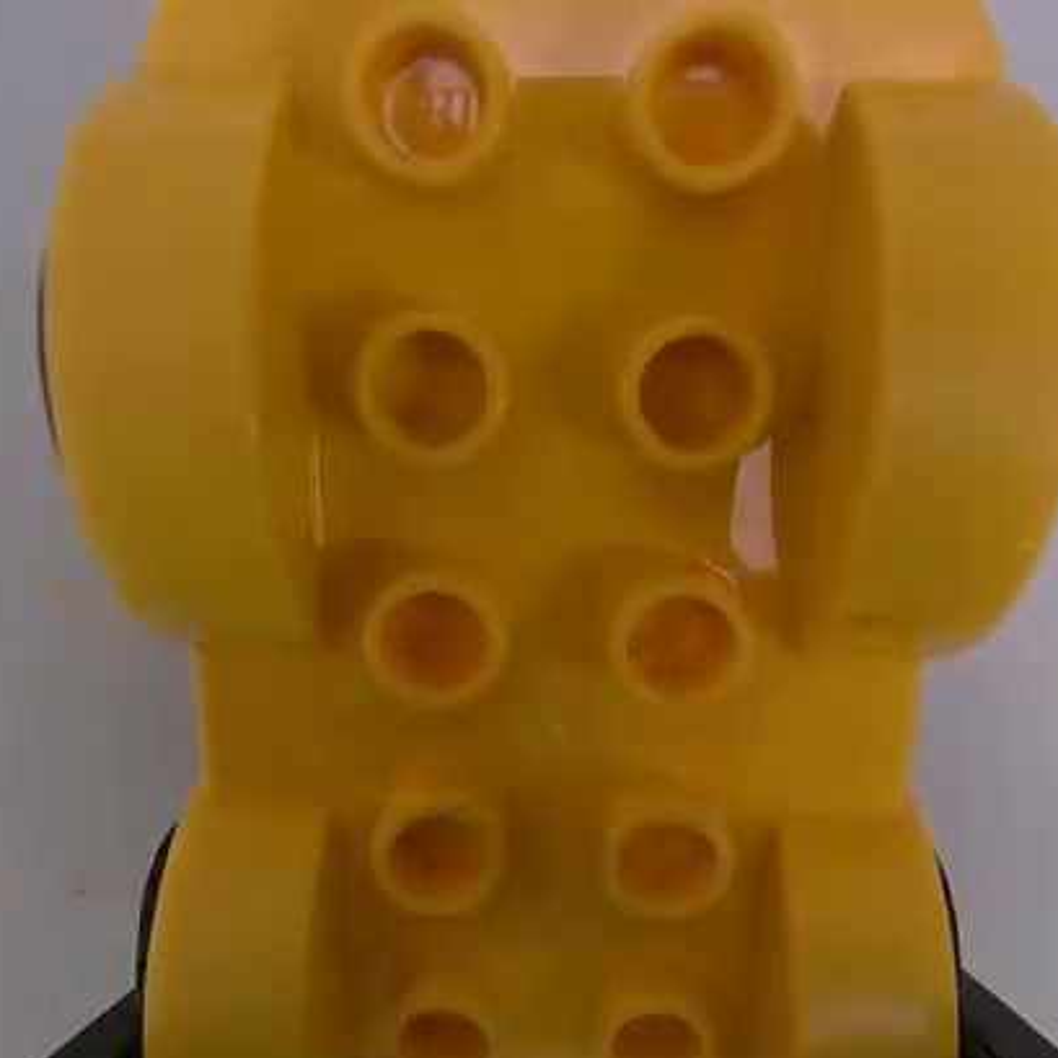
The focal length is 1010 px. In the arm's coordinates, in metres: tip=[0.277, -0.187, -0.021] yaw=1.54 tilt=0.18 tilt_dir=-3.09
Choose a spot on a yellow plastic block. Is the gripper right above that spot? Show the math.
Yellow plastic block: at (552, 929)
Going straight down, the gripper lands at: (547, 997)
Error right in the picture ~ 0.002 m
Error up in the picture ~ 0.016 m
Picture right, in the arm's axes = (cos(yaw), sin(yaw)) = (cos(1.54), sin(1.54)) = (0.031, 1.000)
Picture up, in the arm's axes = (-sin(yaw), cos(yaw)) = (-1.000, 0.031)
Move = error right * picture right + error up * picture up = 0.002 * (0.031, 1.000) + 0.016 * (-1.000, 0.031) = (-0.016, 0.002) m
New position = tip + move = (0.277, -0.187) + (-0.016, 0.002) = (0.261, -0.185) m
Length of the move = sqrt((-0.016)**2 + 0.002**2) = 0.016 m
Lined up (within 0.02 m)? 0.016 < 0.02, so yes
